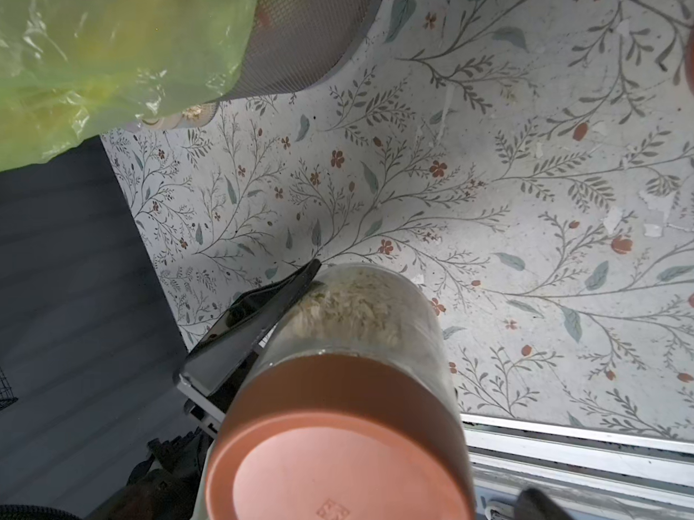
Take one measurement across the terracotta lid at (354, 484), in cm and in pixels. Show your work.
Real size ≈ 7.5 cm
Opposite edges: (207, 470), (473, 497)
Apparent size = √((473 - 207)² + (497 - 470)²) = 267 px
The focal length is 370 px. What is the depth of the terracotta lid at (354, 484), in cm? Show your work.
Depth = focal length · real size / apparent size = 370 · 7.5 / 267 = 10.4 cm
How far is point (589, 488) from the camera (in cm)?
34.9
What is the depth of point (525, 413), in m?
0.360
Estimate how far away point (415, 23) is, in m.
0.292
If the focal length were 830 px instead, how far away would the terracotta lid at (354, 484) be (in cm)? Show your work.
Depth = focal length · real size / apparent size = 830 · 7.5 / 267 = 23.3 cm
